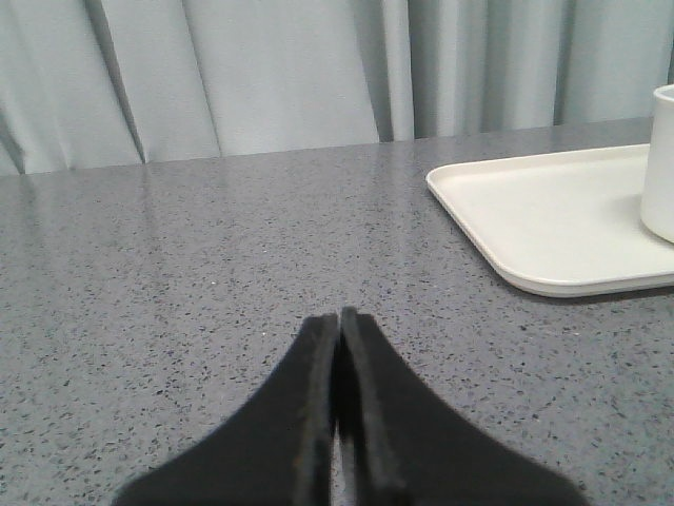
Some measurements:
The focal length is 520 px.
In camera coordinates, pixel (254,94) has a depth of 22.8 in.
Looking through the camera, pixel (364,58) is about 23.1 in away.
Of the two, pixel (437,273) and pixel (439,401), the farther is pixel (437,273).
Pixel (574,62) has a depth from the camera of 24.9 in.
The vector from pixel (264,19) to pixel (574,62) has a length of 14.7 in.
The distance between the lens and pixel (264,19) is 21.6 in.
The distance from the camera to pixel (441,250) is 13.5 in.
